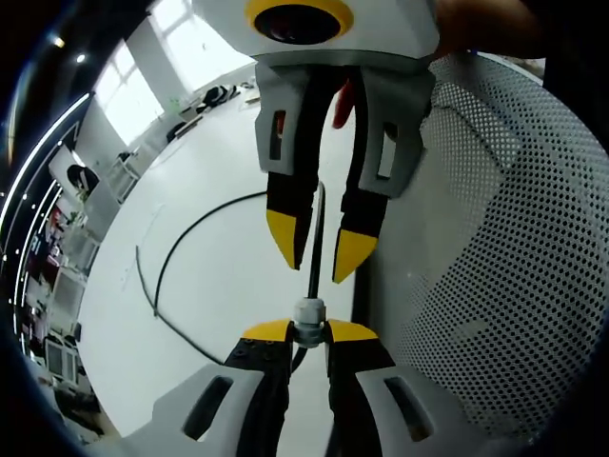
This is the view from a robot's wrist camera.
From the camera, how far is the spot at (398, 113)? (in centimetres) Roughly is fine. The z-distance from the camera to the spot at (398, 113) is 7 centimetres.
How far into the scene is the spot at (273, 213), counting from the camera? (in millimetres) From the viewpoint of this photo, the spot at (273, 213) is 113 millimetres away.
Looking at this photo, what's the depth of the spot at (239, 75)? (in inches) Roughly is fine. The spot at (239, 75) has a depth from the camera of 69 inches.
